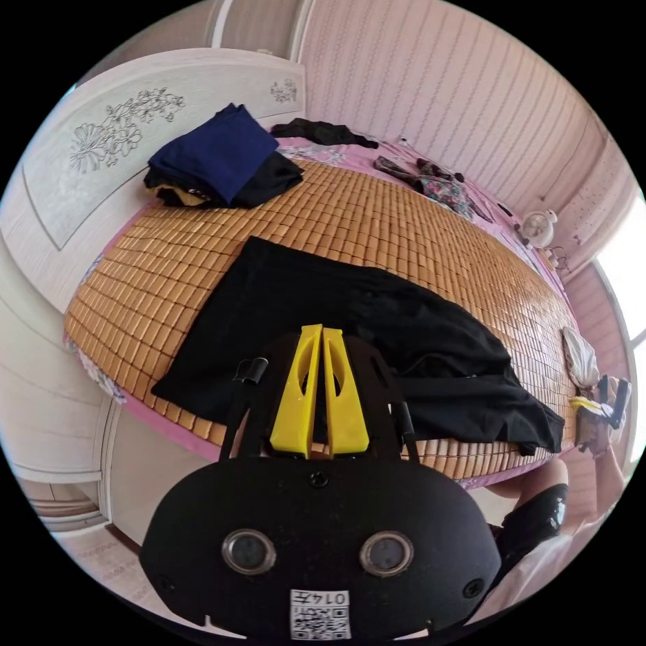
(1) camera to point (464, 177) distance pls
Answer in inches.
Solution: Maybe 40.3 inches.
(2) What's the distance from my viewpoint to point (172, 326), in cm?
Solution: I'd estimate 24.5 centimeters.
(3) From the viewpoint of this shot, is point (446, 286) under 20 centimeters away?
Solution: no
